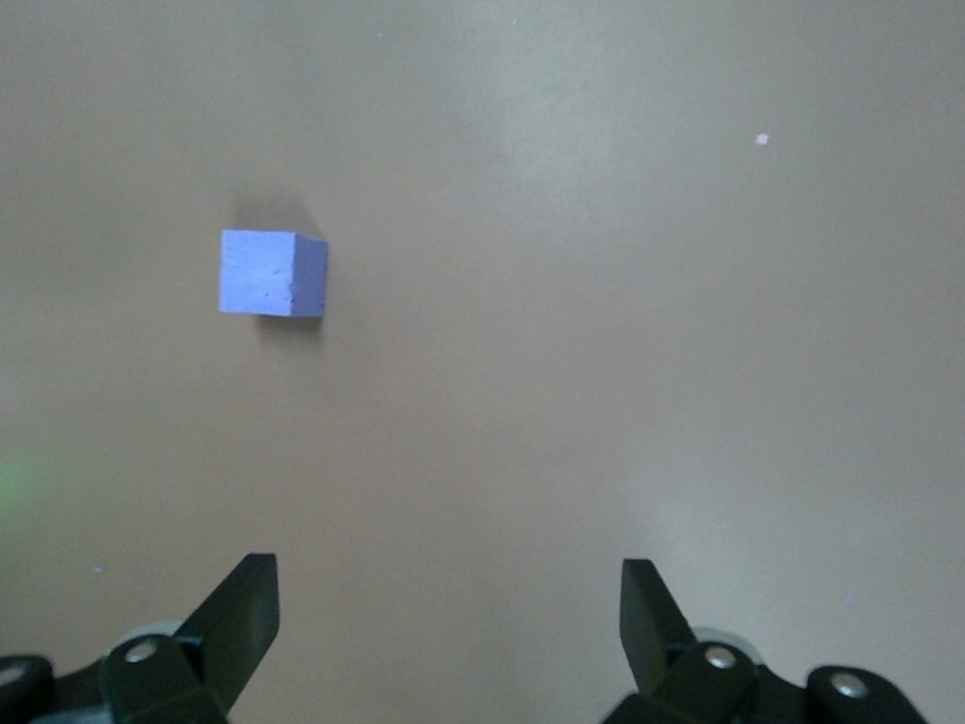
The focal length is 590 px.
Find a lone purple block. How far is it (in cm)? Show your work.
Pixel: (273, 272)
Endpoints: (218, 270), (325, 276)
Size in pixels = sqrt((325 - 218)^2 + (276 - 270)^2) = 107 px
Physical size: about 8.1 cm
Depth = focal length * physical size / size in pixels = 590 * 8.1 / 107 = 44.7 cm
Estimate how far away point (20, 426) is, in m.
0.545
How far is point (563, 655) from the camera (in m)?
0.496
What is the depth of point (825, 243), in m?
0.434
